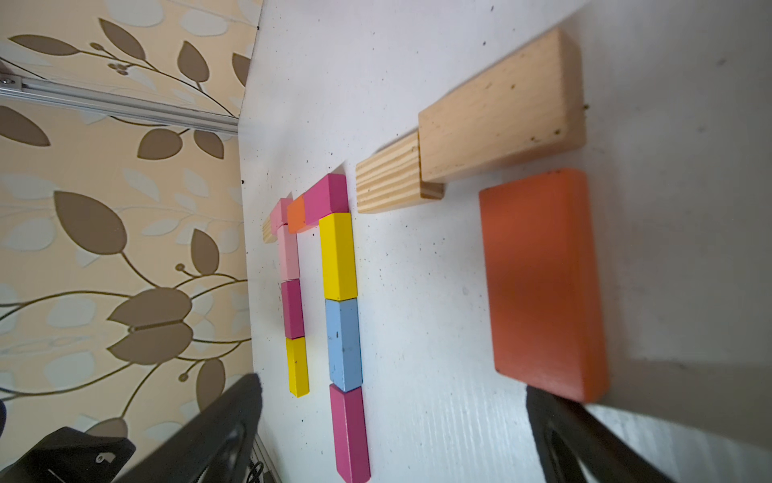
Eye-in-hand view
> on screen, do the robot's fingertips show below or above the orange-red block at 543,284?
Below.
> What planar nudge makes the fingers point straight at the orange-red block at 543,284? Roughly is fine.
Right: 0.04m and up: 0.04m.
